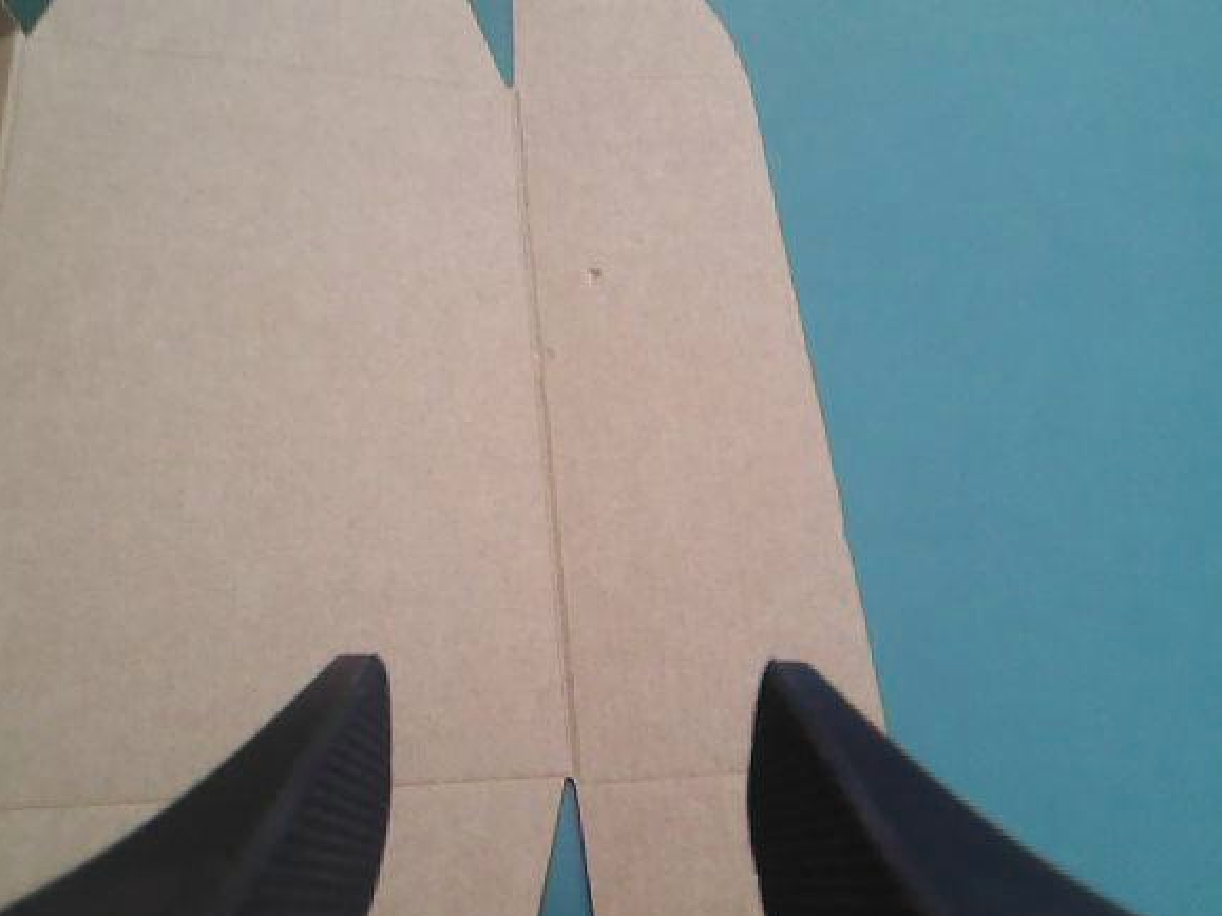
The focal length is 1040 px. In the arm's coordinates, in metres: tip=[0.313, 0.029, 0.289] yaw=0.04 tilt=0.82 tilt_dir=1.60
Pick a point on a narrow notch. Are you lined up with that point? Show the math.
Narrow notch: at (564, 866)
Spot straight below the gripper: (554, 879)
Gap right in the picture ≈ 0.003 m
Gap up in the picture ≈ 0.004 m
Picture right, in the arm's axes = (cos(yaw), sin(yaw)) = (cos(0.04), sin(0.04)) = (0.999, 0.040)
Picture up, in the arm's axes = (-sin(yaw), cos(yaw)) = (-0.040, 0.999)
Move = gap right × picture right + gap up × picture up = 0.003 × (0.999, 0.040) + 0.004 × (-0.040, 0.999) = (0.003, 0.004) m
Target = tip + move = (0.313, 0.029) + (0.003, 0.004) = (0.316, 0.033) m
Distance to move = √(0.003² + 0.004²) = 0.005 m
Lined up (within 0.02 m)? 0.005 < 0.02, so yes
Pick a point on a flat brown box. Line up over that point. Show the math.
Flat brown box: at (269, 423)
Spot straight below the gripper: (554, 879)
Gap right in the picture ≈ -0.099 m
Gap up in the picture ≈ 0.141 m
Picture right, in the arm's axes = (cos(yaw), sin(yaw)) = (cos(0.04), sin(0.04)) = (0.999, 0.040)
Picture up, in the arm's axes = (-sin(yaw), cos(yaw)) = (-0.040, 0.999)
Move = gap right × picture right + gap up × picture up = -0.099 × (0.999, 0.040) + 0.141 × (-0.040, 0.999) = (-0.105, 0.137) m
Target = tip + move = (0.313, 0.029) + (-0.105, 0.137) = (0.208, 0.166) m
Distance to move = √((-0.105)² + 0.137²) = 0.173 m
Lined up before the move (within 0.02 m)? 0.173 ≥ 0.02, so no
